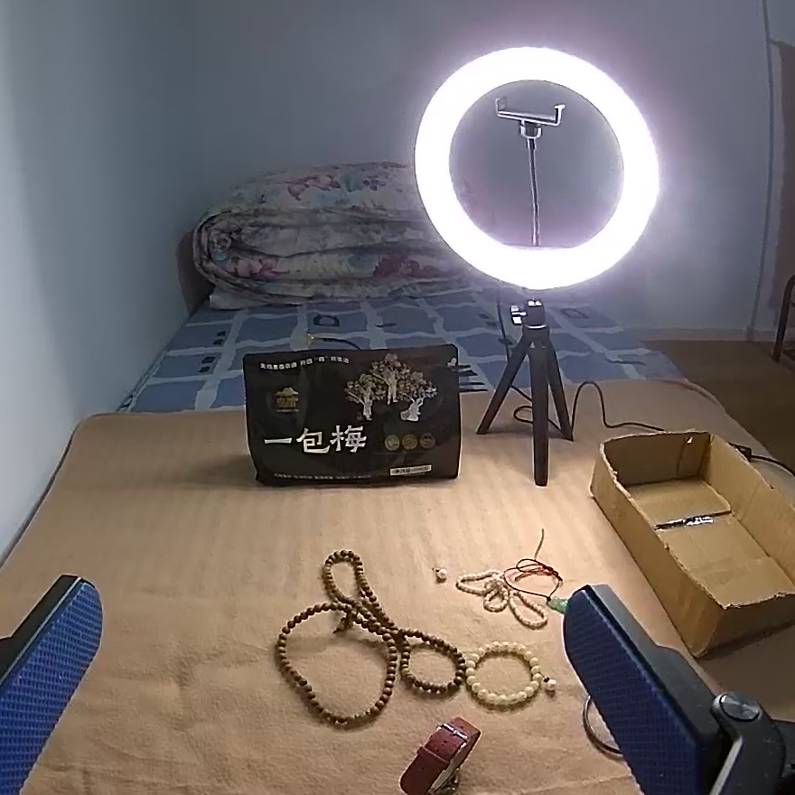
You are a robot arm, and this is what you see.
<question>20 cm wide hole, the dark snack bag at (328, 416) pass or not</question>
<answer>Yes.</answer>
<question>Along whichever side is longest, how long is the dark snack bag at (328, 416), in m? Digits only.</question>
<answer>0.236</answer>
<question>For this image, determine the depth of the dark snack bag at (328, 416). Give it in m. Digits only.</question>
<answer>0.613</answer>
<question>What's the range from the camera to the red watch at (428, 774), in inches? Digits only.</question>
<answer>10.9</answer>
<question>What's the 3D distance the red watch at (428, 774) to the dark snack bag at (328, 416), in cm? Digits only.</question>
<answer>40.3</answer>
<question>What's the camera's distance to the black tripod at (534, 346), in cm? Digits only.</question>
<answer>59.9</answer>
